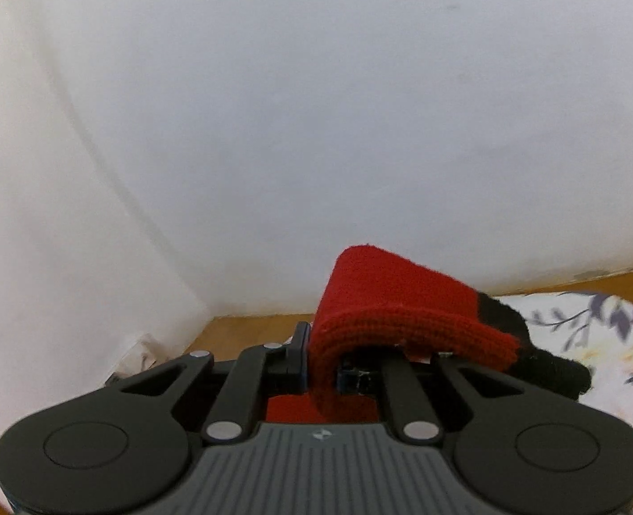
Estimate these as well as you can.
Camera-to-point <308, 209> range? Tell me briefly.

The depth of point <308, 209> is 12.7 in.

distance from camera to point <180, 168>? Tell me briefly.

Point <180, 168> appears at a camera distance of 15.4 in.

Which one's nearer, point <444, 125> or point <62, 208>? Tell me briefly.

Of the two, point <444, 125> and point <62, 208>, the one nearest the camera is point <444, 125>.

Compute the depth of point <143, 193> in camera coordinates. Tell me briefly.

The distance between the lens and point <143, 193> is 19.5 in.

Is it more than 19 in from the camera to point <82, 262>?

Yes.

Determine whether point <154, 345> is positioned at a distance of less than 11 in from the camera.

No.

